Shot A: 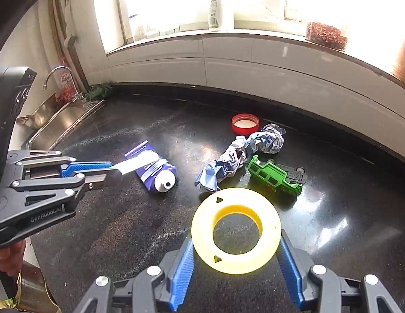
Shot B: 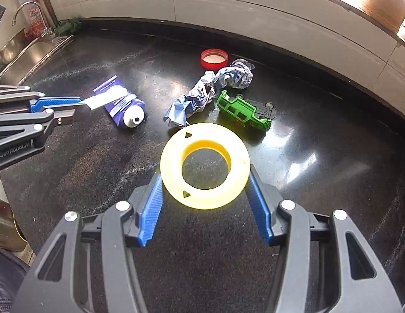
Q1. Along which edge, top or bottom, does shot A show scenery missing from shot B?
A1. top

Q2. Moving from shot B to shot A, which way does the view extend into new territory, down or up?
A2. up

